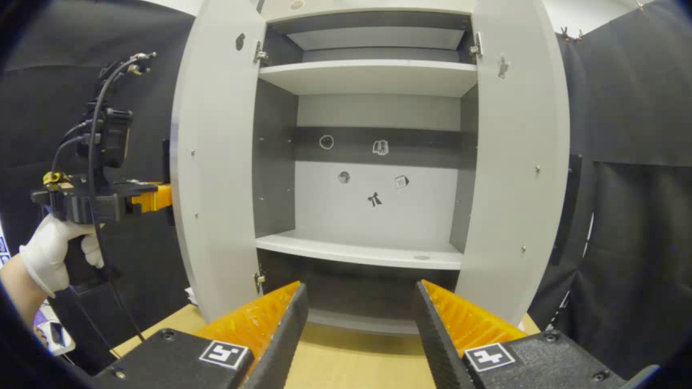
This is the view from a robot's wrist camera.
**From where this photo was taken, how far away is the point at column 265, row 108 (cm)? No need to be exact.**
about 60 cm

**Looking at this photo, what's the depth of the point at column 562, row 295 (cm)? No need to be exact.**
about 88 cm

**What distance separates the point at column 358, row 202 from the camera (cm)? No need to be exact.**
about 85 cm

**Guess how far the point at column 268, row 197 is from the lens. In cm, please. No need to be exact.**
about 68 cm

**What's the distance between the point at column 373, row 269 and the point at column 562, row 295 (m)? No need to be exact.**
about 1.05 m

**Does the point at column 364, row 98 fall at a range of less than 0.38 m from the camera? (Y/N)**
N

